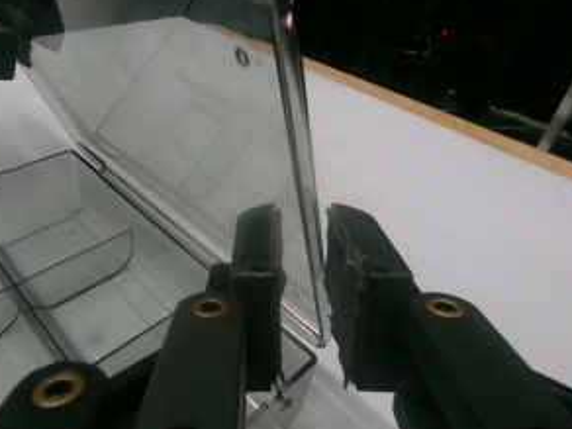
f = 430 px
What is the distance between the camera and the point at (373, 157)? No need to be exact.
36 centimetres.
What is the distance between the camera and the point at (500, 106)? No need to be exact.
171 centimetres.
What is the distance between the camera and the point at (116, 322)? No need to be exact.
20 centimetres.
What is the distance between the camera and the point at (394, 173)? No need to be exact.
34 centimetres.
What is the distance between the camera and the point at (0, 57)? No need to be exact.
17 centimetres.
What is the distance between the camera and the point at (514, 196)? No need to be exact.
33 centimetres.
